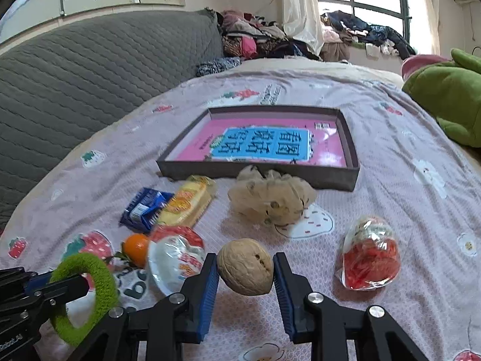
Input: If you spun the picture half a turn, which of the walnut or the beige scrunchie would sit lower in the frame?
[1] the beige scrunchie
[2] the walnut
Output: 1
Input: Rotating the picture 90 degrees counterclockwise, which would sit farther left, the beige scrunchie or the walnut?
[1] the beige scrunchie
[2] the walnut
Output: 1
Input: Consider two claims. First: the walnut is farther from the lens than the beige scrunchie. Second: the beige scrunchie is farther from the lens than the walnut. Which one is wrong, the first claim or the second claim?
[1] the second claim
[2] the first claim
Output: 2
